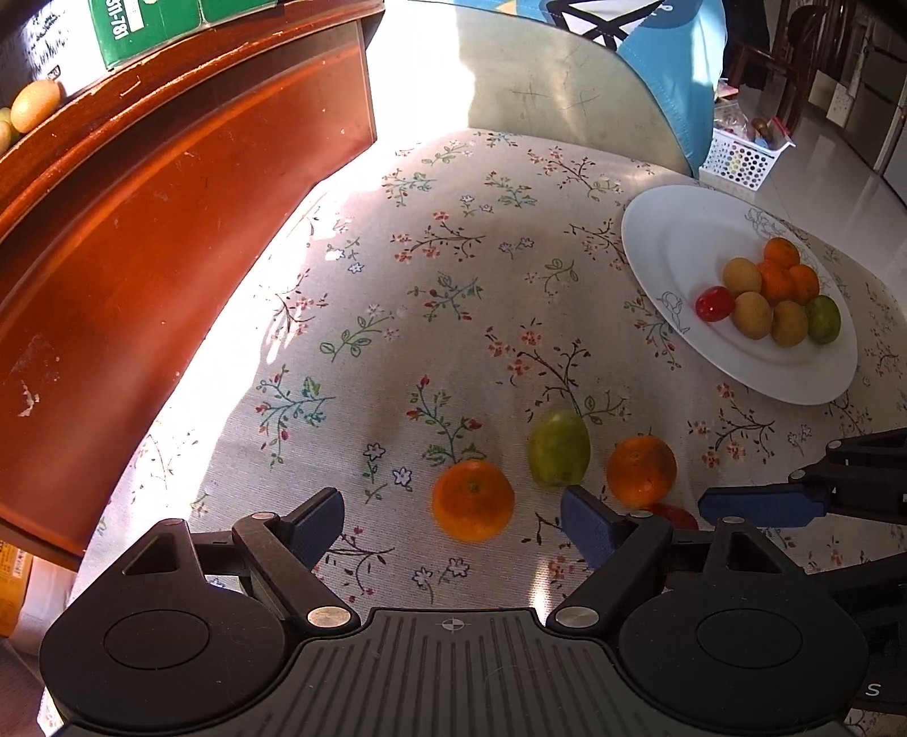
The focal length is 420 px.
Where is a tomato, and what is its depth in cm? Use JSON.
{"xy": [716, 303], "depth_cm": 21.1}
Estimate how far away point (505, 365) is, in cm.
21.8
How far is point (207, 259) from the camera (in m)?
0.225
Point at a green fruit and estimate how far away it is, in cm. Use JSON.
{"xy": [559, 449], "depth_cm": 16.8}
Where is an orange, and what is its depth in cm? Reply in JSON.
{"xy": [474, 495], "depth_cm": 15.7}
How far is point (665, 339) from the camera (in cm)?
22.3
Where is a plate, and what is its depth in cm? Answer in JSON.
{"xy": [681, 234], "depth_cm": 26.3}
